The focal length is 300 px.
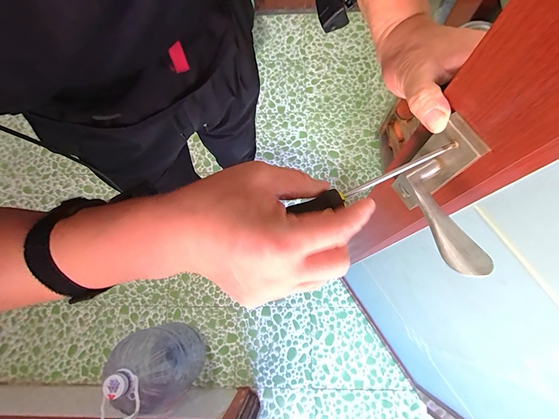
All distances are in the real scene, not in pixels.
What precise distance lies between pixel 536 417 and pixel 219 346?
96.2 centimetres

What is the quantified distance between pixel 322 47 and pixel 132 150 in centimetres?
124.5

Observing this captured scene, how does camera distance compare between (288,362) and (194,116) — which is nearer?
(194,116)

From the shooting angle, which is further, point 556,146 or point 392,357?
point 392,357

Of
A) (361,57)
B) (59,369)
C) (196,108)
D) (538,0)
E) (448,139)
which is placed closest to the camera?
(538,0)

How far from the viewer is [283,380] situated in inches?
42.51

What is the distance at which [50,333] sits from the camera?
110.9cm

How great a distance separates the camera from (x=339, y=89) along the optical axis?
54.86 inches

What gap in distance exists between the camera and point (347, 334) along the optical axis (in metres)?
1.120

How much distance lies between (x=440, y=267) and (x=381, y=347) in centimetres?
82.5

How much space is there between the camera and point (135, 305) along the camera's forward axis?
1181 mm

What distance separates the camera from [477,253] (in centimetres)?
24.9

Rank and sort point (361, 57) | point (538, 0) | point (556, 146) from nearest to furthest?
1. point (538, 0)
2. point (556, 146)
3. point (361, 57)

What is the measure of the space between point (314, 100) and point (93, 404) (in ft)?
4.881

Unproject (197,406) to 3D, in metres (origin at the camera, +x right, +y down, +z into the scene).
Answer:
(-0.302, 0.726, 1.075)

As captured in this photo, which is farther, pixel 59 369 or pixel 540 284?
pixel 59 369

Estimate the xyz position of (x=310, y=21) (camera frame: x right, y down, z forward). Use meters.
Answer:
(0.150, -0.905, 1.443)

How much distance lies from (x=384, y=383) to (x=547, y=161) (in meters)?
1.115

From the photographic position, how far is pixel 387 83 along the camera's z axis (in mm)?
297

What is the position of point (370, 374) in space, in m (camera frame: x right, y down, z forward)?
(0.338, 0.612, 1.077)

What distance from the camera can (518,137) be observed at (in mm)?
200

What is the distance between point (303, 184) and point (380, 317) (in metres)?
0.857

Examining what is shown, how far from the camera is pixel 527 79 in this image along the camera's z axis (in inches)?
6.94
